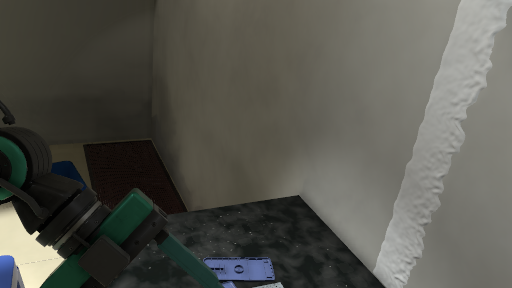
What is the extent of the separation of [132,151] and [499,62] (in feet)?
8.573

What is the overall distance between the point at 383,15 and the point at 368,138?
0.913 feet

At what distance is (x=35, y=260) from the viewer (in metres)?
1.916

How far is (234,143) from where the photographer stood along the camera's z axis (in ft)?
5.656

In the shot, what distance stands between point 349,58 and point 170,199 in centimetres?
171.8

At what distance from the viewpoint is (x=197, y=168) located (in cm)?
220.3

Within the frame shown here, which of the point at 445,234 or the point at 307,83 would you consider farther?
the point at 307,83

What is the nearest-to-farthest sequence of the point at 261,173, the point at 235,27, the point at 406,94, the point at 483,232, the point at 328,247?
the point at 483,232 → the point at 406,94 → the point at 328,247 → the point at 261,173 → the point at 235,27

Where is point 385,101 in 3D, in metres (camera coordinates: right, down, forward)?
(0.288, -0.094, 0.928)

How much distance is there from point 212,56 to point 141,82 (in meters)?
1.264

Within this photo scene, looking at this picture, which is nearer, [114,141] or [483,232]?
[483,232]

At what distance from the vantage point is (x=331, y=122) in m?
1.113

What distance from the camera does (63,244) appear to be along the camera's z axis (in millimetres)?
399

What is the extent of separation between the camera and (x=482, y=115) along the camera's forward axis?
0.721 meters

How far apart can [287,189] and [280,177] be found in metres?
0.055

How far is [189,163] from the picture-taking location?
2.328 metres

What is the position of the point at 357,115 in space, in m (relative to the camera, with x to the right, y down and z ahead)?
(0.247, -0.069, 1.016)

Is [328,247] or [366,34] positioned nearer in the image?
[366,34]

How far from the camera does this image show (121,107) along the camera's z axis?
2.995 meters

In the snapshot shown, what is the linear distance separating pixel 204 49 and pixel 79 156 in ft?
4.516

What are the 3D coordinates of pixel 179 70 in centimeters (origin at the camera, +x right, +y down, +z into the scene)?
(-43.3, -41.6, 236.5)

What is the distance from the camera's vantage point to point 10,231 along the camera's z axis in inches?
81.36

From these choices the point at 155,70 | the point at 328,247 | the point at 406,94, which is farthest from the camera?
the point at 155,70
